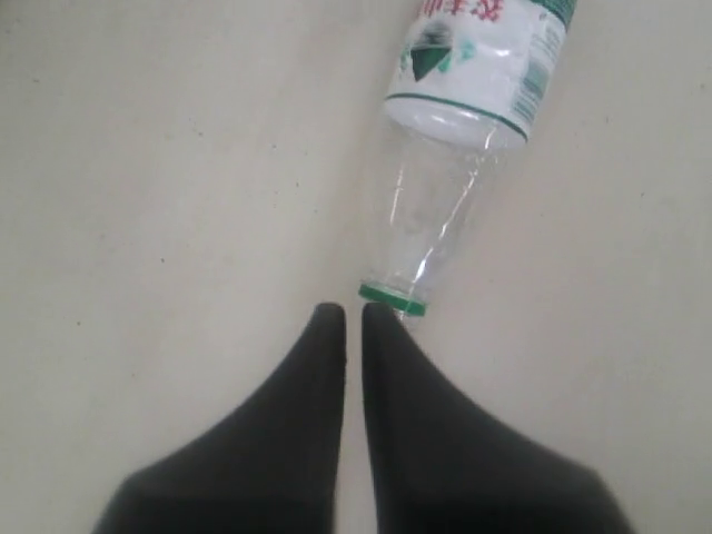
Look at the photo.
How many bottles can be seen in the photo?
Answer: There is one bottle.
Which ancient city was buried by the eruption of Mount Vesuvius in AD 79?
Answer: Pompeii was buried by the eruption of Mount Vesuvius in AD 79.
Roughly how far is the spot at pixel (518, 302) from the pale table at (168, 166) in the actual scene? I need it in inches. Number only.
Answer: 7.9
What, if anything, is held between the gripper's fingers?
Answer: Nothing appears to be held between the gripper's fingers.
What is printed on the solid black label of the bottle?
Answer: The bottle's label isn't solid black; it is mostly white, with red characters and green details.
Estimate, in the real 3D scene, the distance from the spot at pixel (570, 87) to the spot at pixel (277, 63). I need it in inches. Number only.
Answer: 6.1
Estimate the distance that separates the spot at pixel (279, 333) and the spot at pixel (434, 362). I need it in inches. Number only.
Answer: 3.2
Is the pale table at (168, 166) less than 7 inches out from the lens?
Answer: No
